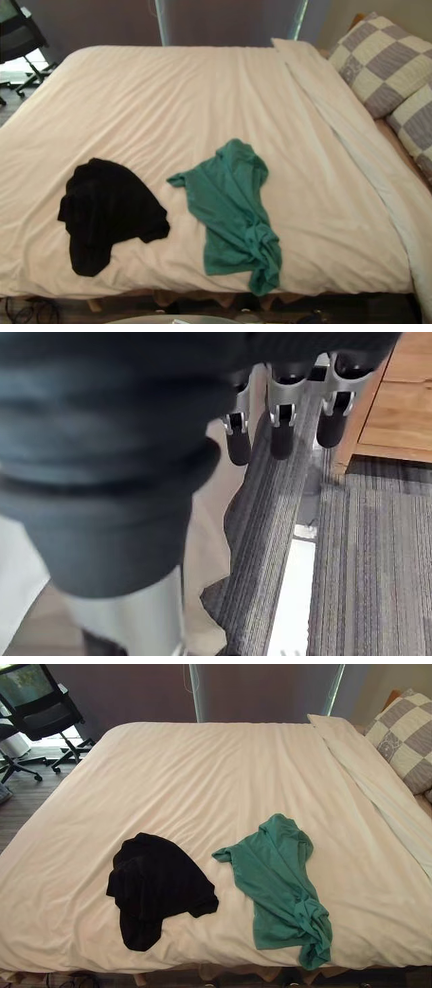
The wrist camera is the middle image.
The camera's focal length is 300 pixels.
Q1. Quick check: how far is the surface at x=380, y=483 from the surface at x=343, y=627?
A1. 38.7 centimetres

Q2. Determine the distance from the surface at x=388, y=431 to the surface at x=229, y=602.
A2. 50.0 centimetres

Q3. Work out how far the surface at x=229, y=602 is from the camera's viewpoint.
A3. 63.3 centimetres

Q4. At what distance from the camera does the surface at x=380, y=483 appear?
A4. 77.2 centimetres

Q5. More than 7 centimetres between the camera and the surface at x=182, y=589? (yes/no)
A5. Yes

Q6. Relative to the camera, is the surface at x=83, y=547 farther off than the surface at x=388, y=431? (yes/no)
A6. No

